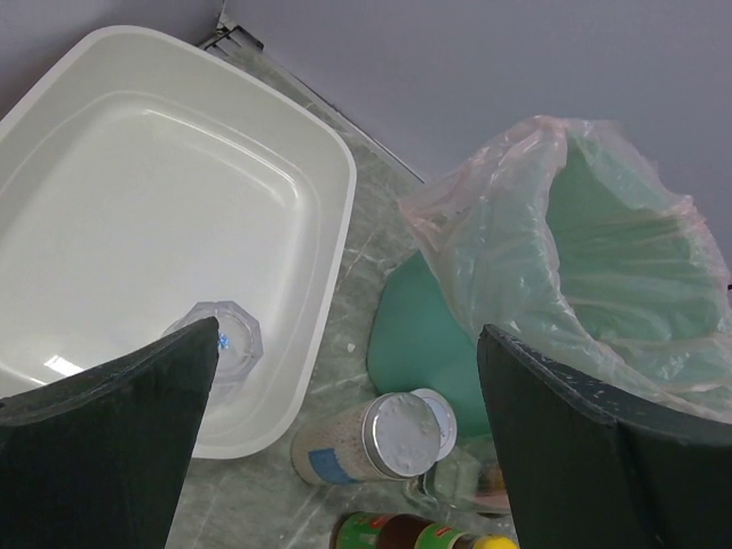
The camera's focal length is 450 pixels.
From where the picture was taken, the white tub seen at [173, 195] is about 449 millimeters away.
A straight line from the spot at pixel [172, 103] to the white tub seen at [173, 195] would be 106 millimeters long.
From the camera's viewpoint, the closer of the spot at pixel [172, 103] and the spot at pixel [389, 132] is the spot at pixel [172, 103].
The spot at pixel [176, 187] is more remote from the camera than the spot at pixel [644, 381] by 178 millimeters.
